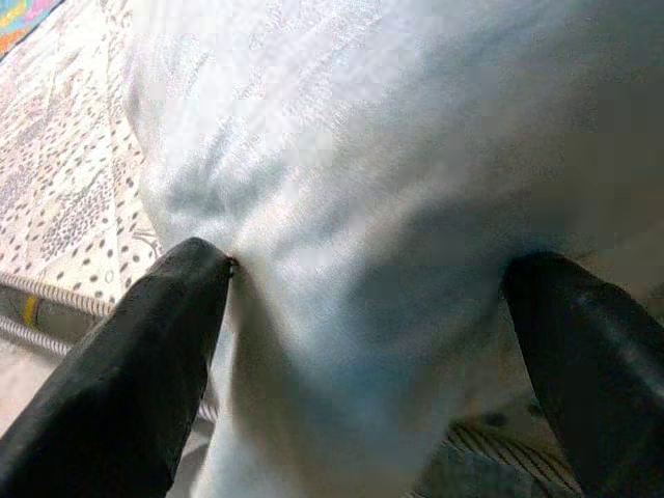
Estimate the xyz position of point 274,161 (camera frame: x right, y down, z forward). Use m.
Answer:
(-0.012, -0.017, 0.085)

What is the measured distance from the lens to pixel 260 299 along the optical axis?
0.09 meters

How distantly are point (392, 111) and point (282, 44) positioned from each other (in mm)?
34

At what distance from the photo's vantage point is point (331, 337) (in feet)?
0.27

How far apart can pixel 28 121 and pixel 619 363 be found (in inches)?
27.09

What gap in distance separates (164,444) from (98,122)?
0.49 meters

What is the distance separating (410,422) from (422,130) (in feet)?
0.20

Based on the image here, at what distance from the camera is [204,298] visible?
7.8 centimetres

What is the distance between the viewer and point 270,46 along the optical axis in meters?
0.09

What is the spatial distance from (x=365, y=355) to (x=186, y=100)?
0.09 m

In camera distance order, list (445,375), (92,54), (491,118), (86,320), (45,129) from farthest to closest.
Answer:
1. (92,54)
2. (45,129)
3. (86,320)
4. (445,375)
5. (491,118)

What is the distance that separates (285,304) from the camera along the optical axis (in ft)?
0.29

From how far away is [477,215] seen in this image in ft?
0.25

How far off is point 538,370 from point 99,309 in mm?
291

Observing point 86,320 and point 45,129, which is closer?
point 86,320

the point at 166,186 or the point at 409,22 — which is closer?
the point at 409,22

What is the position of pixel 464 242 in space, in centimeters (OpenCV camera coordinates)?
(2.4, -0.1, 7.7)

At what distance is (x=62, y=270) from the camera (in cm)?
33.5

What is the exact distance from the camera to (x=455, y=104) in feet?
0.23

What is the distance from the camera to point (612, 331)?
0.214 feet

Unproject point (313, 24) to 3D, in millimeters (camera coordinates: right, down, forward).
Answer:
(-4, -43, 82)

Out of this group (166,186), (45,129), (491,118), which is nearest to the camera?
(491,118)

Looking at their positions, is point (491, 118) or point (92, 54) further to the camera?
point (92, 54)
